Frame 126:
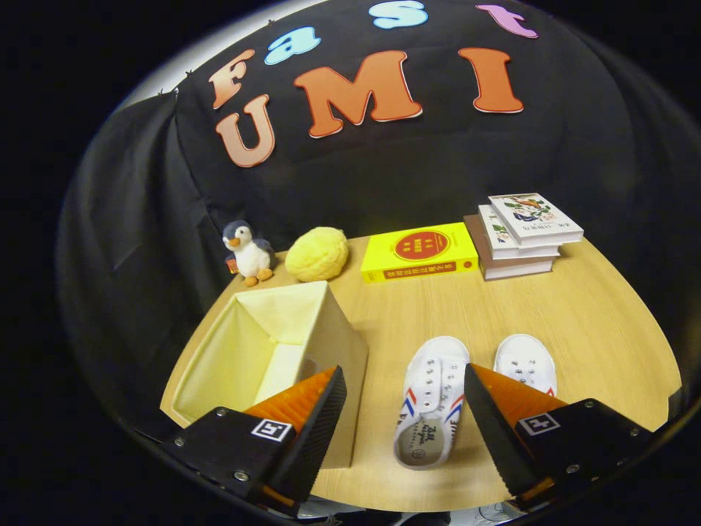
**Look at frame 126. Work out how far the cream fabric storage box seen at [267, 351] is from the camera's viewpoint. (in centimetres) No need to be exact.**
43 centimetres.

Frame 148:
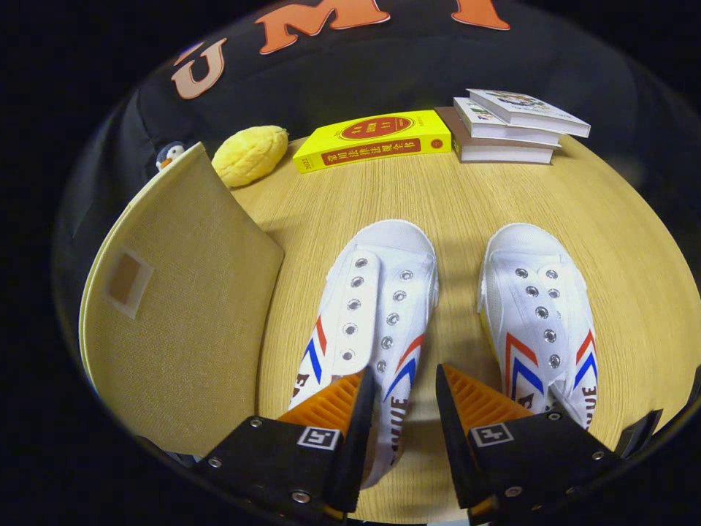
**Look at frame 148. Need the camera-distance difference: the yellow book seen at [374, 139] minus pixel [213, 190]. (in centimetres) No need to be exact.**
17 centimetres.

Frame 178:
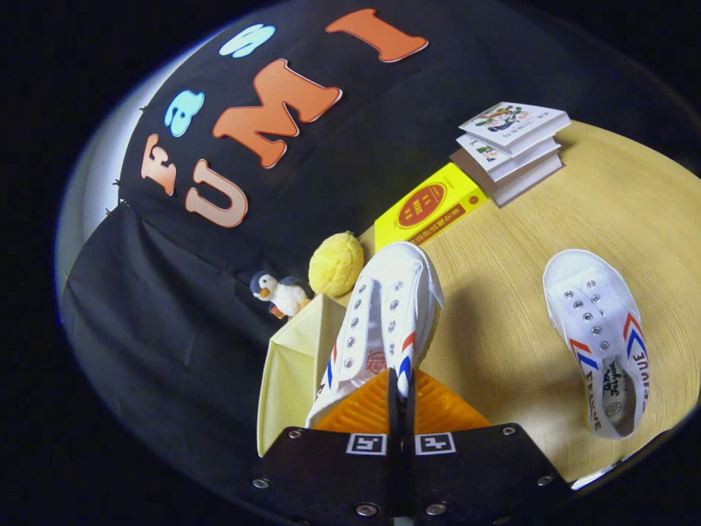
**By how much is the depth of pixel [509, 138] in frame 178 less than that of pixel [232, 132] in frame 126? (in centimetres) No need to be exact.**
47 centimetres.

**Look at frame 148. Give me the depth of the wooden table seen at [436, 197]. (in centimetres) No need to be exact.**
26 centimetres.

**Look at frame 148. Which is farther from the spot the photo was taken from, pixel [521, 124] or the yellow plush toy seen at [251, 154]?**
The yellow plush toy seen at [251, 154].

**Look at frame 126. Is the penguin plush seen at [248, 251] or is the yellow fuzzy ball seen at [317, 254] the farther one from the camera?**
The penguin plush.

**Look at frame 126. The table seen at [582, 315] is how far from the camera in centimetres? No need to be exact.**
25 centimetres.

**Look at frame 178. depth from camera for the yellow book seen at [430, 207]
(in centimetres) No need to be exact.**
45 centimetres.

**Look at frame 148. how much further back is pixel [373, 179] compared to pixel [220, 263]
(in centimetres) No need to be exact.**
15 centimetres.

